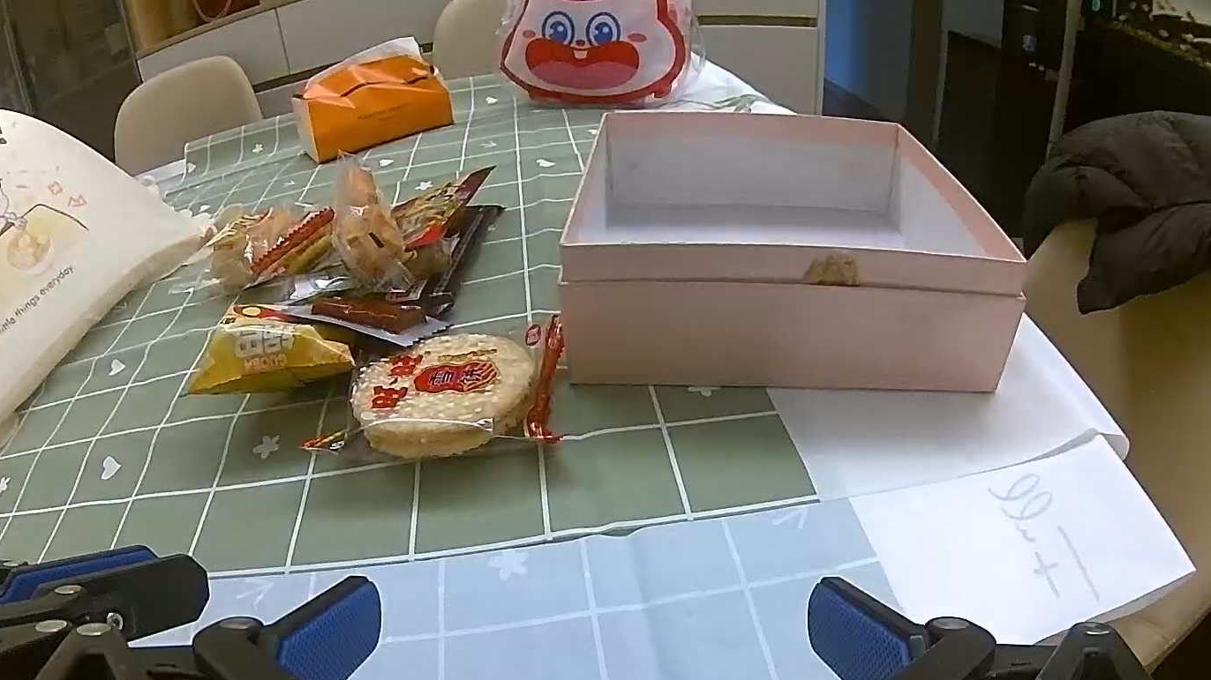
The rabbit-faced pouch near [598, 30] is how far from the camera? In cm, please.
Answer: approximately 58.9 centimetres
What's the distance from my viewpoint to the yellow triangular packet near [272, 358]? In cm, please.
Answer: approximately 27.4 centimetres
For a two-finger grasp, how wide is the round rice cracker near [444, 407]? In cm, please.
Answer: approximately 7.9 centimetres
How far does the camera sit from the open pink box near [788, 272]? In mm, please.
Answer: approximately 248 millimetres
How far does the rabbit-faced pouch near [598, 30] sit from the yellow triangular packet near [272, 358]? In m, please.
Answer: approximately 0.512 metres
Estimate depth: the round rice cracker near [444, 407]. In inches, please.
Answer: approximately 9.9 inches
